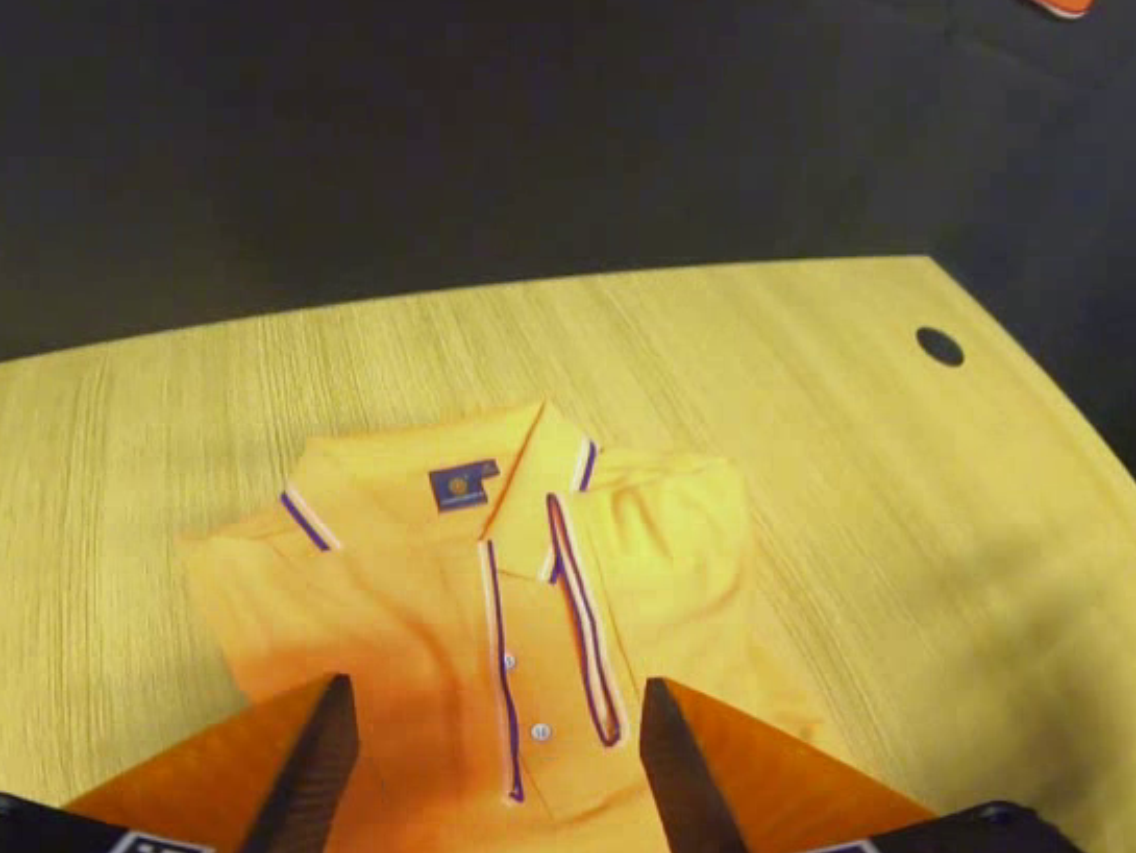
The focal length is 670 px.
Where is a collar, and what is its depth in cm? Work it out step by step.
Location: (363, 497)
Opposite edges: (302, 454), (566, 494)
Size in pixels = sqrt((566 - 302)**2 + (494 - 454)**2) = 267 px
Physical size ~ 15.6 cm
Depth = focal length * physical size / size in pixels = 670 * 15.6 / 267 = 39.1 cm
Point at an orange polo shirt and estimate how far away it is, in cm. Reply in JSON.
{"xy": [492, 566], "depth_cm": 33.9}
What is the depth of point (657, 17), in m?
0.306
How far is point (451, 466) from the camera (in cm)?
38.7
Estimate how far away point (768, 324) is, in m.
0.481
